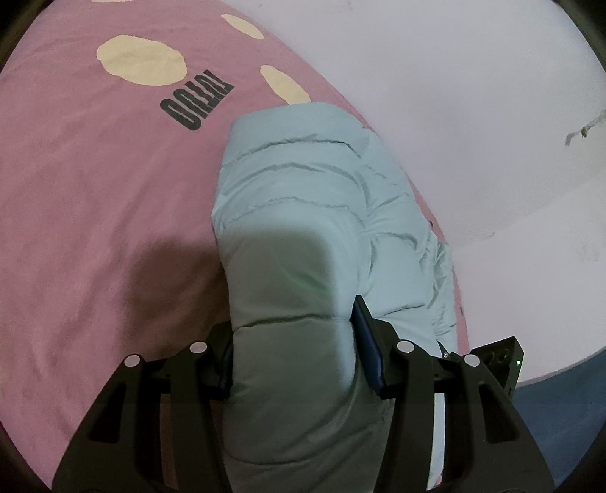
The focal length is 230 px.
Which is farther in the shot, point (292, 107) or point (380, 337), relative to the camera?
point (292, 107)

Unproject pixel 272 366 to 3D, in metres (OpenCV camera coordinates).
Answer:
(-0.013, 0.045, 0.079)

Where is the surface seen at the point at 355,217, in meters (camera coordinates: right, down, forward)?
(0.027, -0.016, 0.126)

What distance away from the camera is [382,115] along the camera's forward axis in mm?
577

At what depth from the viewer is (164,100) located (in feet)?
0.442

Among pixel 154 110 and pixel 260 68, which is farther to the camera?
pixel 260 68

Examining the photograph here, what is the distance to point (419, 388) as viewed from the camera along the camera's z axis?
5.5cm

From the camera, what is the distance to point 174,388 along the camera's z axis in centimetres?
5.3

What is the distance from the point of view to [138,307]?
0.292ft

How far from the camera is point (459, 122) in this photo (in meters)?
0.533

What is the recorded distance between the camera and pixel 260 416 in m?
0.070

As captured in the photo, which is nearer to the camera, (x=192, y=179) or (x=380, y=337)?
(x=380, y=337)

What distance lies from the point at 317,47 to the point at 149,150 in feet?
1.881

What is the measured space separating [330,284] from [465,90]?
74.9 cm

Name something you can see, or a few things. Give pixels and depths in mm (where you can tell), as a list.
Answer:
- pink bedsheet [95, 212]
- padded jacket [295, 212]: 106 mm

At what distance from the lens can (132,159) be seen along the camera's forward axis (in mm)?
106

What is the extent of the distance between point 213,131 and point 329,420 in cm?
21.0

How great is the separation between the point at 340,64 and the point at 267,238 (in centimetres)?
61.4
